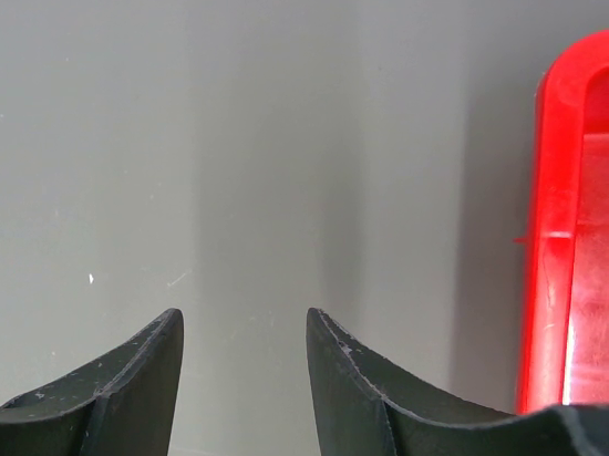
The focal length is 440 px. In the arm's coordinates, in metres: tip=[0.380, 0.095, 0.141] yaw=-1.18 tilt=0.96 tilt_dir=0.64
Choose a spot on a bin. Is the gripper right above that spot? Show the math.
Bin: pixel (554, 211)
Where the gripper would land: (315, 300)
Error right in the image ~ 0.107 m
Error up in the image ~ 0.038 m
Image right, in the arm's axes = (cos(yaw), sin(yaw)) = (cos(-1.18), sin(-1.18)) = (0.381, -0.925)
Image up, in the arm's axes = (-sin(yaw), cos(yaw)) = (0.925, 0.381)
Move = error right * image right + error up * image up = 0.107 * (0.381, -0.925) + 0.038 * (0.925, 0.381) = (0.076, -0.084) m
Target = tip + move = (0.380, 0.095) + (0.076, -0.084) = (0.456, 0.011) m
Length of the move = sqrt(0.076**2 + (-0.084)**2) = 0.113 m
Lined up (within 0.02 m)? 0.113 >= 0.02, so no
